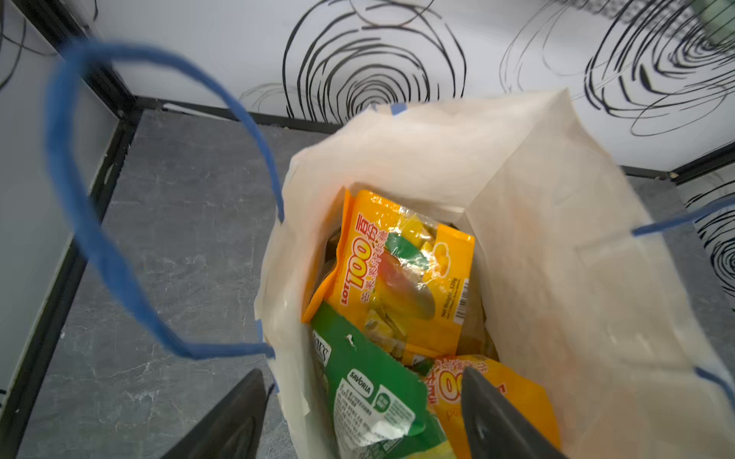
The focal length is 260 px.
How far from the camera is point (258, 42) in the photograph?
38.0 cm

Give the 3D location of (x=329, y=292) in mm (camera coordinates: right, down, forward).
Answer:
(-33, 50, 232)

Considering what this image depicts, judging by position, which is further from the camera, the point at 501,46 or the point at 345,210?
the point at 501,46

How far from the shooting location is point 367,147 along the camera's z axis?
0.736 ft

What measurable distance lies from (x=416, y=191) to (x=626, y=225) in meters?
0.195

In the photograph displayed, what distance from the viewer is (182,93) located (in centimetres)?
44.6

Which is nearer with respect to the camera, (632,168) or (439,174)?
(439,174)

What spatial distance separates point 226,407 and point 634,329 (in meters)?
0.229

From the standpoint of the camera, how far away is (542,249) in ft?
0.778

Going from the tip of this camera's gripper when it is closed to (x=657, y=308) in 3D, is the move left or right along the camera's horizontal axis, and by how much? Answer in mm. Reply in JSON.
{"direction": "right", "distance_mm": 171}

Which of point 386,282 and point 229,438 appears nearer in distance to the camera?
point 229,438

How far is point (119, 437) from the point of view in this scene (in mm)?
282

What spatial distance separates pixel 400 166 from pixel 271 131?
0.934 feet

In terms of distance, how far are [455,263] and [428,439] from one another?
161mm

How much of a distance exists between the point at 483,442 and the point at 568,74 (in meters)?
0.542

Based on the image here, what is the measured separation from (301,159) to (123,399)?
0.348 meters

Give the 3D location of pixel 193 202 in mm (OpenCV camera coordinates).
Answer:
(-256, -42, 381)

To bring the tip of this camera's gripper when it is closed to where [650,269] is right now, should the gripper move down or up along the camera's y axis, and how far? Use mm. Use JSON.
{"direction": "up", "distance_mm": 31}

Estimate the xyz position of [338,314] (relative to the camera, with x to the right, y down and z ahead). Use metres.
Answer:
(-0.023, 0.064, 0.213)

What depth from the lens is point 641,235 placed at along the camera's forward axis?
15.5 centimetres

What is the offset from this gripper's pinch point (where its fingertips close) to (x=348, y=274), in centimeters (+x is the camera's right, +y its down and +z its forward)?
(-1.5, -1.5, 14.4)

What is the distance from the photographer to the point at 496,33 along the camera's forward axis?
14.49 inches

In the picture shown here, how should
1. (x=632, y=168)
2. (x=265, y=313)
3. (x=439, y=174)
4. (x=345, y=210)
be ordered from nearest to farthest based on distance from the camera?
(x=265, y=313) < (x=345, y=210) < (x=439, y=174) < (x=632, y=168)

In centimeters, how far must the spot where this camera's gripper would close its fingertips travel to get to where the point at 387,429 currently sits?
7.4

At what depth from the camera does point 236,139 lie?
16.83 inches

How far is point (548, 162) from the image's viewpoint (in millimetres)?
213

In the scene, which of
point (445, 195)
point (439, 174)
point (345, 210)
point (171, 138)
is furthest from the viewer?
point (171, 138)
